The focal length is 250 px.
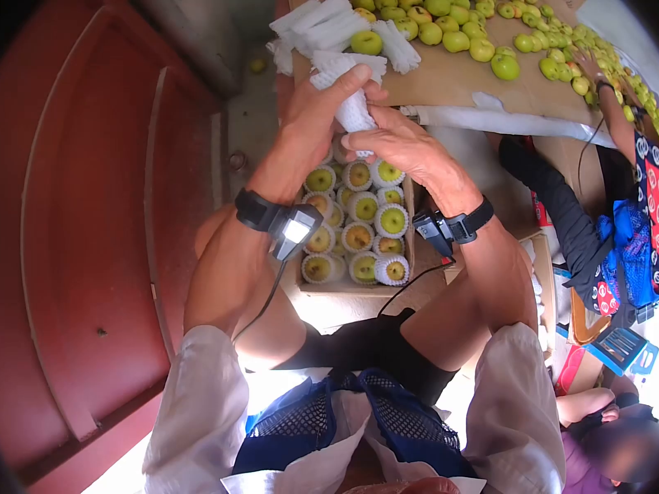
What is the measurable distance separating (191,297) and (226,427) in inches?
6.59

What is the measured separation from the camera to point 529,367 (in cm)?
19.1

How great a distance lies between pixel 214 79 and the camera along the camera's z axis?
0.707 meters

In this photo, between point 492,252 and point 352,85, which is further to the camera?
point 492,252

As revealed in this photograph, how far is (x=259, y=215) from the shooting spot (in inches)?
10.16

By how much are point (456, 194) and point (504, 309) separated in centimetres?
15.7

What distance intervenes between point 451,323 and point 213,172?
2.681 ft

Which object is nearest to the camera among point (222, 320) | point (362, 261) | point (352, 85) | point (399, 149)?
point (352, 85)

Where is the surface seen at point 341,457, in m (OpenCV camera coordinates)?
(0.010, 0.170, 0.152)

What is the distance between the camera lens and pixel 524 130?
37.5 cm

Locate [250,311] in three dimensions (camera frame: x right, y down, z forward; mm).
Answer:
(-114, 93, 344)

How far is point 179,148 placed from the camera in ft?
1.881

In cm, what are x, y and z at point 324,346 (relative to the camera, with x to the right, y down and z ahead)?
(-1.2, 23.2, 56.0)

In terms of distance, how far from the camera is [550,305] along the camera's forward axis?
51.6cm

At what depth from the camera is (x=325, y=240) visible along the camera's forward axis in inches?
23.63

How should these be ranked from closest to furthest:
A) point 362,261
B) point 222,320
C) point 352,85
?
1. point 352,85
2. point 222,320
3. point 362,261

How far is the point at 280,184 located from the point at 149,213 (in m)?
0.395

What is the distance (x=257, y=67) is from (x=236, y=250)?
0.945 meters

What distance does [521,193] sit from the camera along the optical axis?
75.4cm

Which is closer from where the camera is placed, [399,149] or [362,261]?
[399,149]

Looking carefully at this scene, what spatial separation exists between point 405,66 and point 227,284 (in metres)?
0.471

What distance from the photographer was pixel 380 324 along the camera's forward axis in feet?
1.930
